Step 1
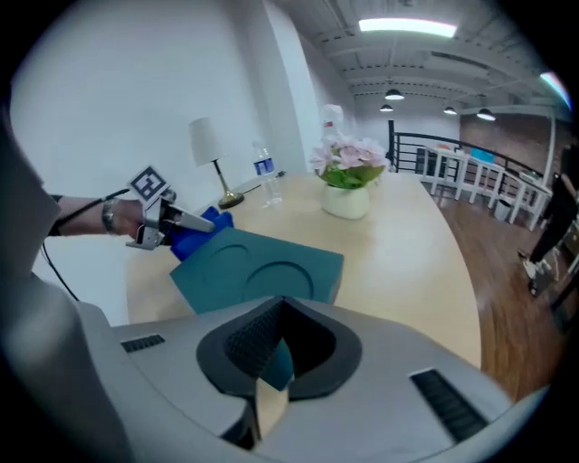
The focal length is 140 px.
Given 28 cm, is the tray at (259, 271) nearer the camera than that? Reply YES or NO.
YES.
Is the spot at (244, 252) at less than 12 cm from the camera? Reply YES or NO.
NO.
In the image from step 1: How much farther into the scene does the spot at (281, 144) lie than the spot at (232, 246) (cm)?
86.8 cm farther.
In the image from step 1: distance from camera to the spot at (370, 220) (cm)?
30.6 cm from the camera.
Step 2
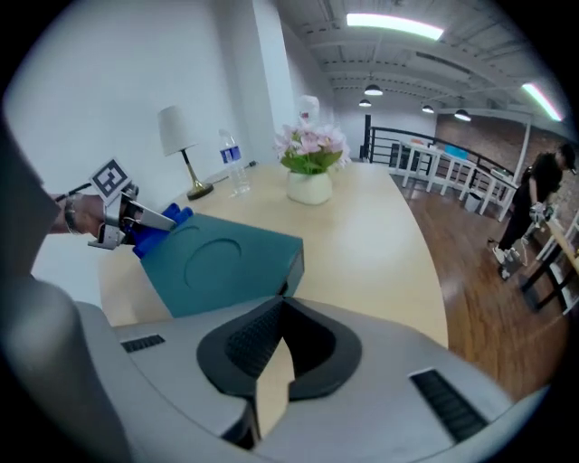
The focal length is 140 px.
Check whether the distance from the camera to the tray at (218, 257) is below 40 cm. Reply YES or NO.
YES.
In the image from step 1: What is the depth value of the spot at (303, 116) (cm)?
I'd say 95.5 cm.
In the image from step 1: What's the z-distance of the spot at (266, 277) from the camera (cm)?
Looks like 15.8 cm.
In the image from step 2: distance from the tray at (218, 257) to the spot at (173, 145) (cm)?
Around 53.1 cm.
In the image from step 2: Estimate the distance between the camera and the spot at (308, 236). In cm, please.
The camera is 26.7 cm from the spot at (308, 236).
